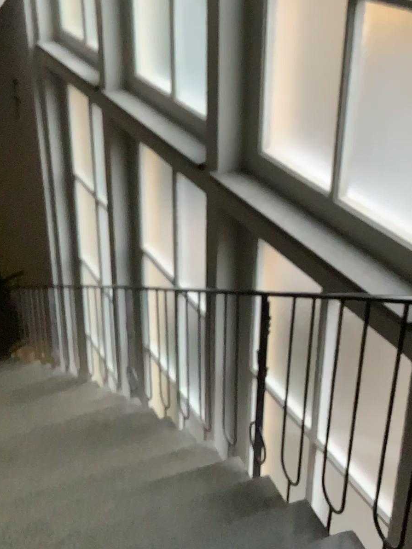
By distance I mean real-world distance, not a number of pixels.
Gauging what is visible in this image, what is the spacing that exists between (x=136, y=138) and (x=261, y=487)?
2397 millimetres

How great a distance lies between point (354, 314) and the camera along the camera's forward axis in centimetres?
233

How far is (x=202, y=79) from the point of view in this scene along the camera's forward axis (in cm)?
424

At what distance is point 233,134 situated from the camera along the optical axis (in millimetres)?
3549

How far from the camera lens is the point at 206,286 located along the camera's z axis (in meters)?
3.77

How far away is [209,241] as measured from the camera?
402 centimetres

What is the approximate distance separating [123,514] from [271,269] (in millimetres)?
1214

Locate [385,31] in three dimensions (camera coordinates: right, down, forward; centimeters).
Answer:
(64, -86, 256)

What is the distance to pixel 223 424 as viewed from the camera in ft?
11.6

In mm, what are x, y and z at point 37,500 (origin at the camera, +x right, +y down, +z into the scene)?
(-718, 960, 3242)

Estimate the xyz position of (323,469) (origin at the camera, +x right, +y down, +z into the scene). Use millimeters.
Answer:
(388, 640, 2476)

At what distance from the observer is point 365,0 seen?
8.58ft

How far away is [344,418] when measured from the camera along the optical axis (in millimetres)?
2340

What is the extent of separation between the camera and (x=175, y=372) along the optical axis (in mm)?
4155

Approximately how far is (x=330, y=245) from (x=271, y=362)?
1.71 feet
